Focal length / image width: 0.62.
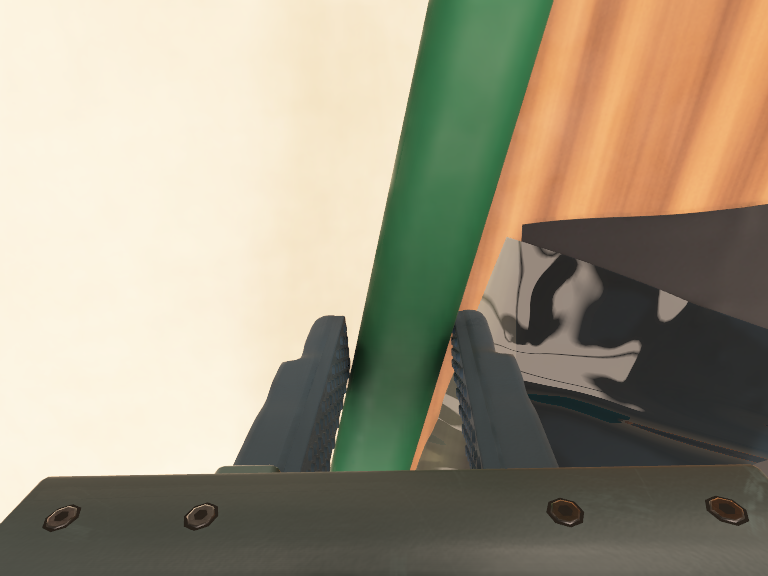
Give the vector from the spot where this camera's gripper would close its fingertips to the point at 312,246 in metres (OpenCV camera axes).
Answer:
(-0.049, -0.043, 0.132)

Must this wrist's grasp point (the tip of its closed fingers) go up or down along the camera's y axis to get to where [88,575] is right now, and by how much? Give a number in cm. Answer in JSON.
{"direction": "down", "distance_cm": 1.9}

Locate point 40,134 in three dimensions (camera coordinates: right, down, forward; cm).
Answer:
(-19.9, -8.9, 28.0)

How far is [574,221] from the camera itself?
0.957ft

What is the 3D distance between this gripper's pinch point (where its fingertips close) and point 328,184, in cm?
14.7

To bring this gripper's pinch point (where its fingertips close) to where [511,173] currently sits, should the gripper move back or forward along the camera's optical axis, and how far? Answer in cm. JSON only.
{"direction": "forward", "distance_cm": 12.2}

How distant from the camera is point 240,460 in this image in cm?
9.7

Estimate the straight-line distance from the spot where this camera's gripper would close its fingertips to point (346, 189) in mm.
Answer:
143

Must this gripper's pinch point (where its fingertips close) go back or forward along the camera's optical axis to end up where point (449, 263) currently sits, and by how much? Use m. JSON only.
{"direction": "back", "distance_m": 0.034}

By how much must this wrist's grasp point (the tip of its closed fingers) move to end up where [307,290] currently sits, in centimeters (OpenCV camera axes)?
(-5.4, -1.6, 14.2)

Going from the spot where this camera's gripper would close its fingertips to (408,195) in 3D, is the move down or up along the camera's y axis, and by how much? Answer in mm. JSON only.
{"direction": "up", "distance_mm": 41}

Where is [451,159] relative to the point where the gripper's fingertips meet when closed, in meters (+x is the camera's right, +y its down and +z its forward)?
(0.011, -0.048, -0.046)

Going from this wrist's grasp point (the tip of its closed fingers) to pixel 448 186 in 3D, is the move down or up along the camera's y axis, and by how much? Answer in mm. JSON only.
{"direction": "up", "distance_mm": 42}

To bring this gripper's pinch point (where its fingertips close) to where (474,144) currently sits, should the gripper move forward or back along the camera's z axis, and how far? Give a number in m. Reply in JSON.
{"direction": "back", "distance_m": 0.047}

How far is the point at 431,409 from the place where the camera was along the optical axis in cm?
34.3

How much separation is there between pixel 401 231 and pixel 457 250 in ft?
0.051

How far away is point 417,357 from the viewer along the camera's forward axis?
0.465 feet

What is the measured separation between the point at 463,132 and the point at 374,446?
0.328 ft

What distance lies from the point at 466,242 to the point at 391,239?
0.020 meters

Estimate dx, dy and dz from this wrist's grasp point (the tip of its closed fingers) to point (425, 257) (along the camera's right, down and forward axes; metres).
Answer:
(0.006, -0.025, -0.035)
